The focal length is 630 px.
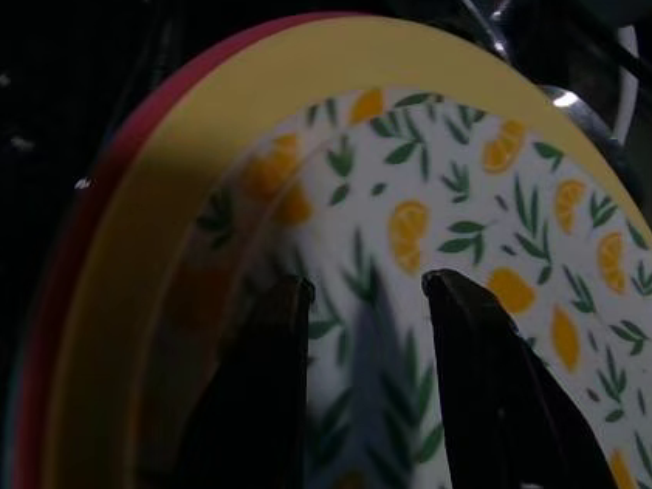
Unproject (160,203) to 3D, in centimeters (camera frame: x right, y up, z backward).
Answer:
(-2.7, 0.7, -10.1)

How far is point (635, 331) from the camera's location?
19.0cm

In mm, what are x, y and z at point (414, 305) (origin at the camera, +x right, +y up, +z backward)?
(20, -13, -142)

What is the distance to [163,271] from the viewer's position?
3.93 inches

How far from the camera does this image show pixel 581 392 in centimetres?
17.0

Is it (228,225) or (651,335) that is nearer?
(228,225)

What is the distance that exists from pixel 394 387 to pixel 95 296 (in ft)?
0.219

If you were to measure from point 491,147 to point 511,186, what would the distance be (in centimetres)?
1.2

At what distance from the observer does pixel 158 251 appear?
0.327 ft

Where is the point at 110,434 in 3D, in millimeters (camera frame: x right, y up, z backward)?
(-29, -26, -87)

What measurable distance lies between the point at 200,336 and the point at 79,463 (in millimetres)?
28

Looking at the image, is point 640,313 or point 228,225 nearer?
point 228,225

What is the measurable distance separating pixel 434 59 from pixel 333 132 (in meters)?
0.041

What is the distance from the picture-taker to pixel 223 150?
0.377ft

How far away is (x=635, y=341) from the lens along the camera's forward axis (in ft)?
0.620

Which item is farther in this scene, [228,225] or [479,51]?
[479,51]

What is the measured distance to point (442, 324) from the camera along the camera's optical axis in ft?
0.350

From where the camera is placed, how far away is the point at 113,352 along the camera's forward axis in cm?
8.9

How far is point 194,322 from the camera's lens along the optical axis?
0.105m
